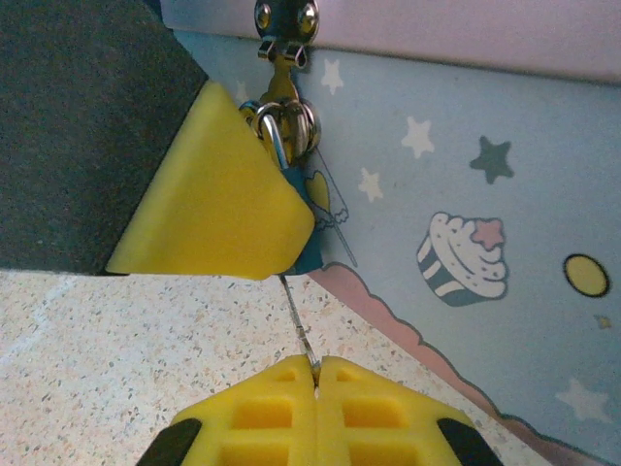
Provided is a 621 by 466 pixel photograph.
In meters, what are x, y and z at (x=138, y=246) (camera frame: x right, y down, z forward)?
(-0.027, 0.001, 0.059)

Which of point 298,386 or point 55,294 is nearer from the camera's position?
point 298,386

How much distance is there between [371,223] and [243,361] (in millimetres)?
124

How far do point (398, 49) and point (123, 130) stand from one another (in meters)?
0.045

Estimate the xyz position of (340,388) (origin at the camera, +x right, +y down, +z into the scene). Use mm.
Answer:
(6, 30, 74)

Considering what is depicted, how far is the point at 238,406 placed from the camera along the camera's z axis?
0.071m

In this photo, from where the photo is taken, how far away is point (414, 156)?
6.7 centimetres

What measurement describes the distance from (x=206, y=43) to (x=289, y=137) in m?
0.052

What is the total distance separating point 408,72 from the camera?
0.207 ft

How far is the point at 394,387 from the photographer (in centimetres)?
7.4

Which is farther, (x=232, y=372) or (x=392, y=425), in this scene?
(x=232, y=372)

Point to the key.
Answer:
(297, 316)

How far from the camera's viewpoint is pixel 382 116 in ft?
0.230

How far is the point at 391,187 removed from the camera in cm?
7.4

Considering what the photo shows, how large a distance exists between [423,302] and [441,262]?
0.011m

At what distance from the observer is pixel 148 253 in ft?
0.198

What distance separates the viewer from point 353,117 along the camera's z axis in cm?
7.6

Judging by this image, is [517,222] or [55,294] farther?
[55,294]
